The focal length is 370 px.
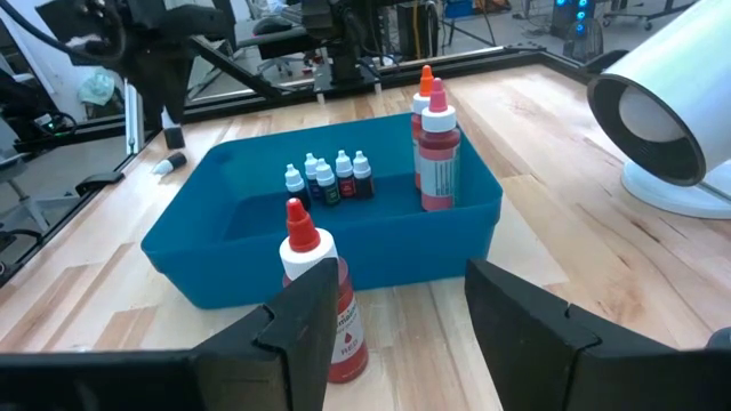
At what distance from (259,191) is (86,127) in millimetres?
524

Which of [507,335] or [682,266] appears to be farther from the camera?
[682,266]

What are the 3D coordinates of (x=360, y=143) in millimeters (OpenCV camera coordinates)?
(-7, -68, 396)

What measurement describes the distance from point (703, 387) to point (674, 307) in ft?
0.845

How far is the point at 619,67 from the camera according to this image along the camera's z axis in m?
0.273

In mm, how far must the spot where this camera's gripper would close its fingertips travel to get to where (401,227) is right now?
133

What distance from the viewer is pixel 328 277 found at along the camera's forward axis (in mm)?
91

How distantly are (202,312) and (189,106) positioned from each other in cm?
56.5

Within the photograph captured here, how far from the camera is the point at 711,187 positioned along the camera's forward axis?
1.007 feet

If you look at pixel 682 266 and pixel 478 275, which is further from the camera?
pixel 682 266

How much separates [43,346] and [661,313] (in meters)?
0.441

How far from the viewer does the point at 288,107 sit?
0.699 meters

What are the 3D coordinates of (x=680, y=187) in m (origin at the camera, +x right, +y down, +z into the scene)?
(0.270, -0.017, 0.317)

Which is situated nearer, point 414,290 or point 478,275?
point 478,275

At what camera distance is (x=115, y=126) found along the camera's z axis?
2.258 ft

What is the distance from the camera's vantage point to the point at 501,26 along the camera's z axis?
11.832 feet

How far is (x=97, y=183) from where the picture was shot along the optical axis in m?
0.518

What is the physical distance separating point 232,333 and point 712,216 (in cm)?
37.8

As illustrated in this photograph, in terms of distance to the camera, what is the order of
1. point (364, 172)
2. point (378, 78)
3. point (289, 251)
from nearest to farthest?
point (289, 251), point (364, 172), point (378, 78)

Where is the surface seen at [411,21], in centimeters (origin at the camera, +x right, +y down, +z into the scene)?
(19.6, -81.1, 160.9)

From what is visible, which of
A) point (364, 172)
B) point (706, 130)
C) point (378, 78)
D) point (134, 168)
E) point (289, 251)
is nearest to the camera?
point (289, 251)

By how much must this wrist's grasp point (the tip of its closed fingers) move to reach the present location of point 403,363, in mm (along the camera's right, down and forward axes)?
(12, 78, 120)

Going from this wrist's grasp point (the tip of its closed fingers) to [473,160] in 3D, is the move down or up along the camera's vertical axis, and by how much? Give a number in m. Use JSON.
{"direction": "up", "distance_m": 0.058}

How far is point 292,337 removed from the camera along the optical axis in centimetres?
6.4

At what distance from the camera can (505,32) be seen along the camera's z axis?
343.7cm

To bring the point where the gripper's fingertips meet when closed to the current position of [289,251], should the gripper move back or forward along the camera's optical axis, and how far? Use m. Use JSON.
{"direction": "forward", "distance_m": 0.069}

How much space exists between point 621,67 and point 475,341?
226 millimetres
